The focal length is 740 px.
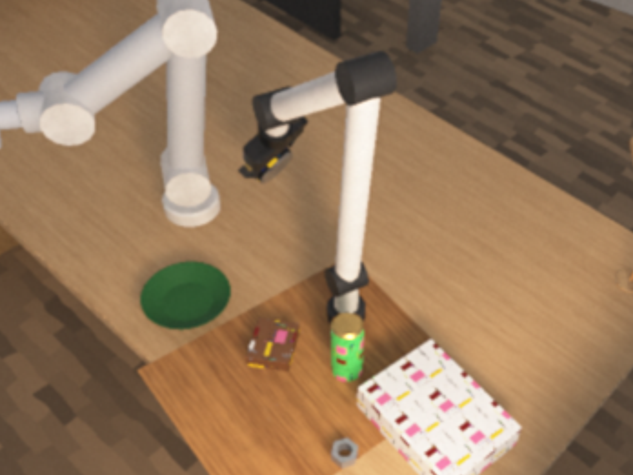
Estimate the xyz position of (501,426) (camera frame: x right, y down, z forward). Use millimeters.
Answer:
(291, 298, 1120)

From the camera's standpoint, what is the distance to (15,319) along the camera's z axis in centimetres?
235.6

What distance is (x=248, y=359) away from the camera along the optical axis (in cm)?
127.0

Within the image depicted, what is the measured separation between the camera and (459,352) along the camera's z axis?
4.238 ft

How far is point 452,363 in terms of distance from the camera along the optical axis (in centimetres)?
120.6

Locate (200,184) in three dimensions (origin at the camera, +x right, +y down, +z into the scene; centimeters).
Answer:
(-21.7, -9.9, 145.7)

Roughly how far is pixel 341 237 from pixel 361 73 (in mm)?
325

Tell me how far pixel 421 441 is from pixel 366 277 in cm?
29.6

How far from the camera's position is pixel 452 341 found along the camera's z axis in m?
1.309

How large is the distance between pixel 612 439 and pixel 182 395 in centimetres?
133.8

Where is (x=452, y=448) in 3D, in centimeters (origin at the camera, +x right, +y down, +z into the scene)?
(20.8, 32.4, 109.8)

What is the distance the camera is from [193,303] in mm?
1381

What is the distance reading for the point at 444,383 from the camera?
118.0 centimetres

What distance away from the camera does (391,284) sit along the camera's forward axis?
140.4 centimetres

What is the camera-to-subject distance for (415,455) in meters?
1.108

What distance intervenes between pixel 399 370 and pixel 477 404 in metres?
0.141
